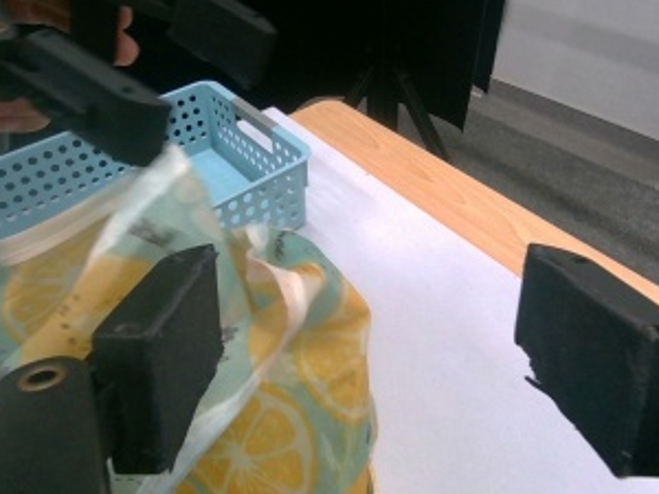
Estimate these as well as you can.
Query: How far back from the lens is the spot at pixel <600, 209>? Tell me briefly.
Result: Looking through the camera, the spot at pixel <600, 209> is about 1391 mm away.
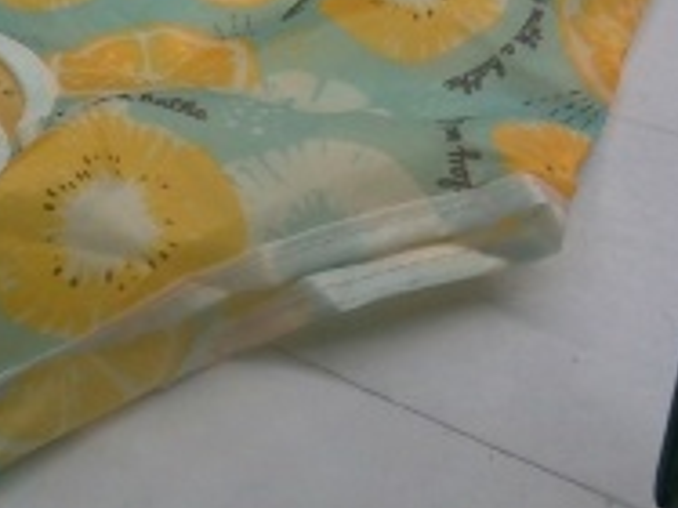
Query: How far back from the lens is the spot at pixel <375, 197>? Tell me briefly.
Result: Looking through the camera, the spot at pixel <375, 197> is about 152 mm away.
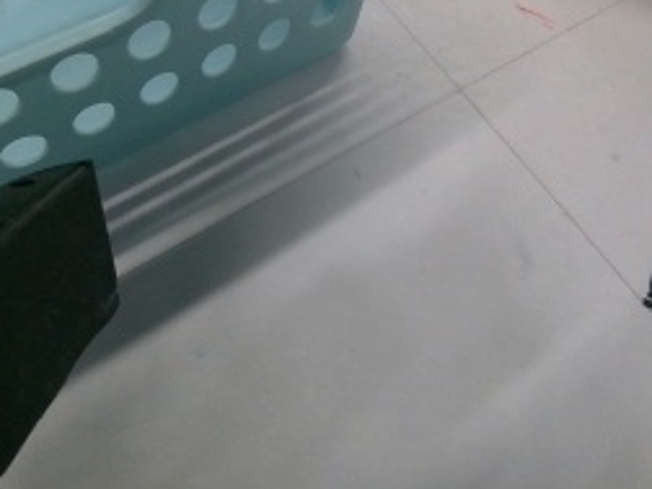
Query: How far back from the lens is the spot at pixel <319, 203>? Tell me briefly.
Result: Looking through the camera, the spot at pixel <319, 203> is about 140 mm away.
